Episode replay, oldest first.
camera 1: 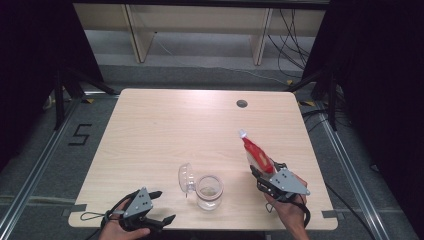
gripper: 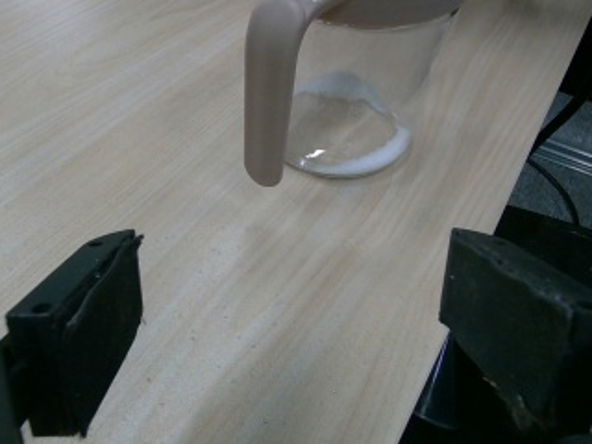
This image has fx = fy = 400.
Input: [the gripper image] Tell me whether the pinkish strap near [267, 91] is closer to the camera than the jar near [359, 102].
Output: Yes
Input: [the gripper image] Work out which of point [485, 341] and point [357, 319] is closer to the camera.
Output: Point [485, 341] is the nearer one.
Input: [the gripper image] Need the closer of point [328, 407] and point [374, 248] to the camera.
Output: I'd say point [328, 407].
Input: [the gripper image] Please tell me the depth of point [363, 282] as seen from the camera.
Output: Looks like 0.167 meters.
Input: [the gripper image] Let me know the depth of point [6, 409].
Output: It's 0.047 meters away.
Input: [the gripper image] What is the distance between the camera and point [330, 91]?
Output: The depth is 0.168 meters.
